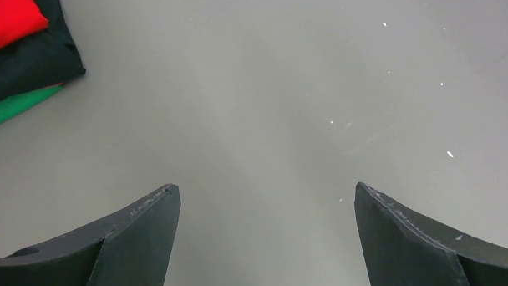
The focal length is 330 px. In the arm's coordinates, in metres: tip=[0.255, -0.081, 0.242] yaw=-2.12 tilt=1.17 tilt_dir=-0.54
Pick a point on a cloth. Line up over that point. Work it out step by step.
Cloth: pixel (17, 19)
Where the gripper would land: (274, 227)
Offset right in the picture ≈ -0.262 m
Offset up in the picture ≈ 0.203 m
Picture right, in the arm's axes = (cos(yaw), sin(yaw)) = (cos(-2.12), sin(-2.12)) = (-0.522, -0.853)
Picture up, in the arm's axes = (-sin(yaw), cos(yaw)) = (0.853, -0.522)
Move = offset right · picture right + offset up · picture up = -0.262 · (-0.522, -0.853) + 0.203 · (0.853, -0.522) = (0.310, 0.118) m
Goal = tip + move = (0.255, -0.081) + (0.310, 0.118) = (0.565, 0.037) m
Distance to move = √(0.310² + 0.118²) = 0.332 m
Lined up before moving (within 0.02 m)? 0.332 ≥ 0.02, so no
